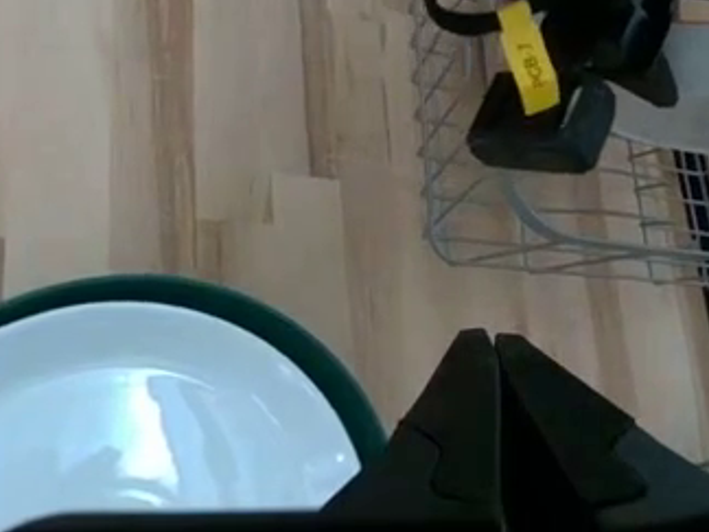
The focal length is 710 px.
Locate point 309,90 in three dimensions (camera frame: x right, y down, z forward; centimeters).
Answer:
(-2.7, -11.2, 45.5)

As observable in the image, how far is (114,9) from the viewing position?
0.416 metres

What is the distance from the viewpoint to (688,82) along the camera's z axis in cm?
31.1

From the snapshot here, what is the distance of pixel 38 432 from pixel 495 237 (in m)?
0.297

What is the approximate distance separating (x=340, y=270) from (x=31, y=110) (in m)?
0.184

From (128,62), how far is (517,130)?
248 mm

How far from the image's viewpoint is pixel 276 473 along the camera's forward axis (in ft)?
1.192

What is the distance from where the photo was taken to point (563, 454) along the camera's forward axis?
2.64 inches

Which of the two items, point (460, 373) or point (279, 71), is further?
point (279, 71)

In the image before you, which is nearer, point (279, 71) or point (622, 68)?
point (622, 68)

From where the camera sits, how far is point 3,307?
320mm

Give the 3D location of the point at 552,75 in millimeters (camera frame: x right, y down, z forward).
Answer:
(67, -65, 234)

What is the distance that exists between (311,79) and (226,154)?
81mm

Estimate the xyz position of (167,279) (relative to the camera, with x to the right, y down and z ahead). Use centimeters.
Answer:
(-8.7, 0.6, 35.0)

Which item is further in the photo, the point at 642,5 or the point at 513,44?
the point at 642,5

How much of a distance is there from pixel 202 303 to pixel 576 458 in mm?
304

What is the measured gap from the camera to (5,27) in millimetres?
389

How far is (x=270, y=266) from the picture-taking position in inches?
16.28

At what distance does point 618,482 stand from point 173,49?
412 mm

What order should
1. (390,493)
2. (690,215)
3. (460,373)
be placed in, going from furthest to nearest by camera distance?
1. (690,215)
2. (460,373)
3. (390,493)

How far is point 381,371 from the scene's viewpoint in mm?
424

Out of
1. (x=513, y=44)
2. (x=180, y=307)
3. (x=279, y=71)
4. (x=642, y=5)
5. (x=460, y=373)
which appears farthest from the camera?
(x=279, y=71)

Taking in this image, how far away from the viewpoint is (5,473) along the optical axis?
0.324 meters
